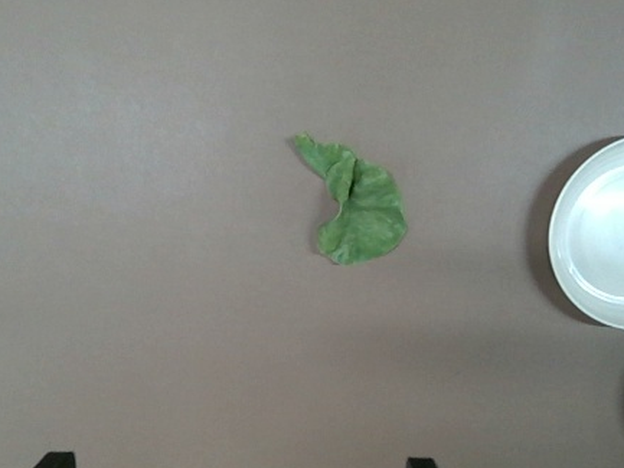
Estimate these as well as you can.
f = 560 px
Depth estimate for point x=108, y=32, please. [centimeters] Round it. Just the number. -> 56
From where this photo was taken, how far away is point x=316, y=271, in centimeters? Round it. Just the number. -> 59
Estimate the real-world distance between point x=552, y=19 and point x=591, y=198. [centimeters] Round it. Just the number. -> 18
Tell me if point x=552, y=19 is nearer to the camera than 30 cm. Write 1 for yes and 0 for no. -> 0
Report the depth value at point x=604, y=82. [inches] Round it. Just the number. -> 23
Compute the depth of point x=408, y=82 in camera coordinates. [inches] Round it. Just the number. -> 23
